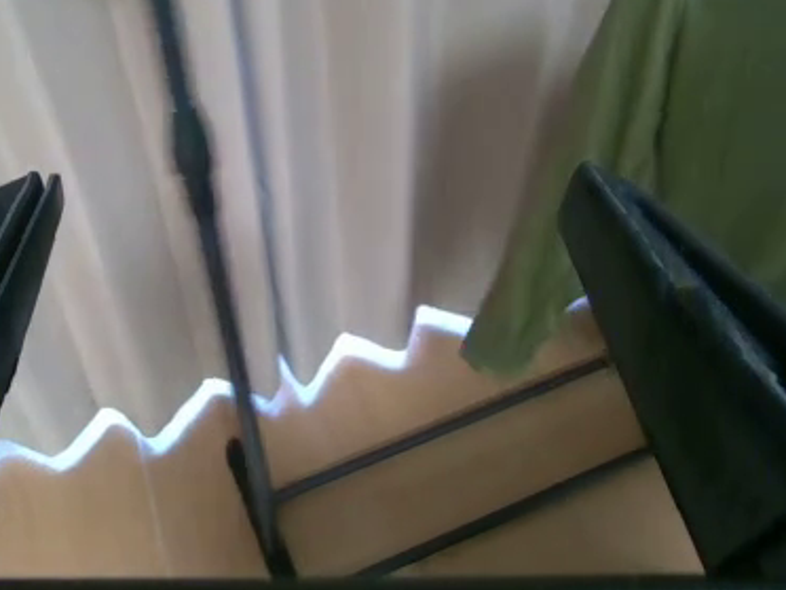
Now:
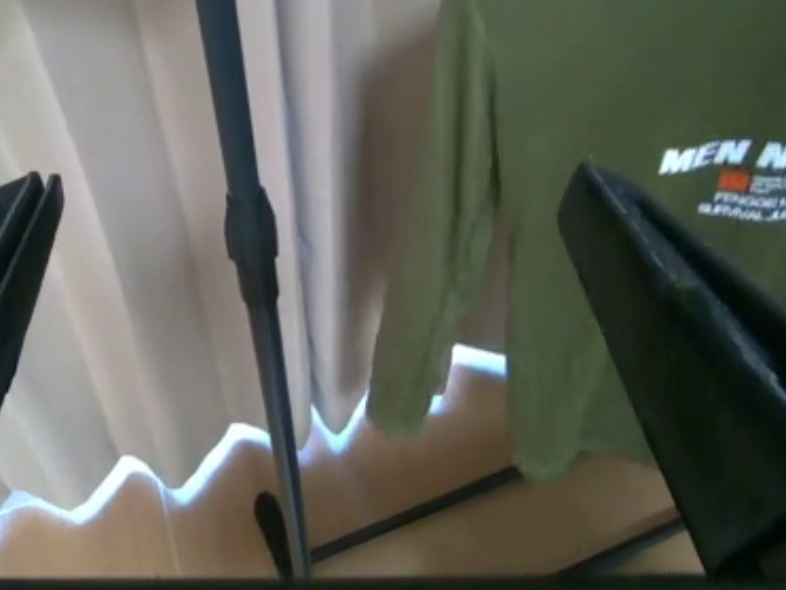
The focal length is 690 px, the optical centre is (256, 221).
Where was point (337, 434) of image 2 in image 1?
[305, 386]
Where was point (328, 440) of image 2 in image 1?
[297, 392]
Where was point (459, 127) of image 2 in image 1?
moved
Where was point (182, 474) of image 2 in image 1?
[158, 423]
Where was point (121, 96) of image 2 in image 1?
[88, 49]
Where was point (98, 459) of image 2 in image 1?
[78, 406]
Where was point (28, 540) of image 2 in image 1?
[12, 487]
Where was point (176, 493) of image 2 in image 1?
[152, 441]
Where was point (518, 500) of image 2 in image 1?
[473, 443]
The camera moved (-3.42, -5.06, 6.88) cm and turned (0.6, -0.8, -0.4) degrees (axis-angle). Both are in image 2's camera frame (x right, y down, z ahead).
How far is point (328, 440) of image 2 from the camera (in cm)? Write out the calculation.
Match in image 1: (297, 392)
Lens distortion: small
Without the rotation = (297, 392) rotated by (-0.6, 0.8, 0.4) degrees = (306, 400)
Disparity in y = 400 - 440 = -40 px
Pixels from centre = 400 - 221 = 179 px
Depth = (focal length · move down - pixels from centre · move ahead) / disparity = (690 · (-5.06) - 179 · 6.88) / (-40) = (-3491.4 - 1231.52) / (-40) = -4722.92 / (-40) = 118.1 cm
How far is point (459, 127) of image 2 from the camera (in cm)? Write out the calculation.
Match in image 1: it moved, so can't triangulate
Estimated depth ≈ 41.7 cm
